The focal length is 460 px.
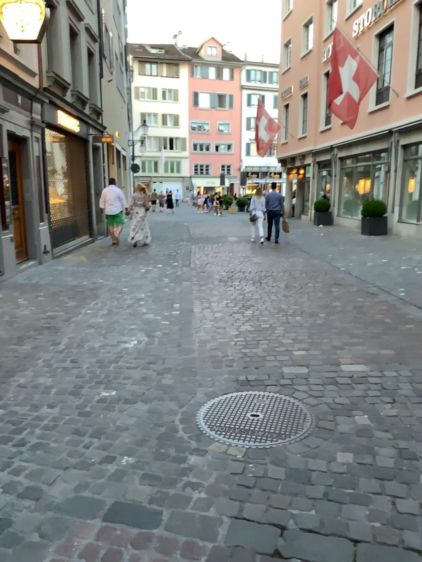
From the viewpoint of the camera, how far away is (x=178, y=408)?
2.99 metres

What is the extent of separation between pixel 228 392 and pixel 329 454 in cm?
95

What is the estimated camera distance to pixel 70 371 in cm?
356

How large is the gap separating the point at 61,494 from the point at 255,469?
3.01 feet

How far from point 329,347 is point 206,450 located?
196 cm

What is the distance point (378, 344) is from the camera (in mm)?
4148

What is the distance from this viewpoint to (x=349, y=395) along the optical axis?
312 cm

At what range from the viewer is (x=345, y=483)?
217 cm

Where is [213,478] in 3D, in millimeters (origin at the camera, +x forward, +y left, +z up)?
(2221, -15, -975)

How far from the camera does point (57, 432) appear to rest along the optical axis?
2.65 metres

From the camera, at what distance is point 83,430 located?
2689mm

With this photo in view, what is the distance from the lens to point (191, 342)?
4.35 m

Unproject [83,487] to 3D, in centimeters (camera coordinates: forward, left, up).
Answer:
(218, 59, -100)

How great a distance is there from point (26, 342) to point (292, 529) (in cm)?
310

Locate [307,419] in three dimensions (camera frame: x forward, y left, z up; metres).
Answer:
(2.80, -0.59, -0.87)

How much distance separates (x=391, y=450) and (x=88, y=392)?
76.4 inches

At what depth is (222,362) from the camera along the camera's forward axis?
3826 mm
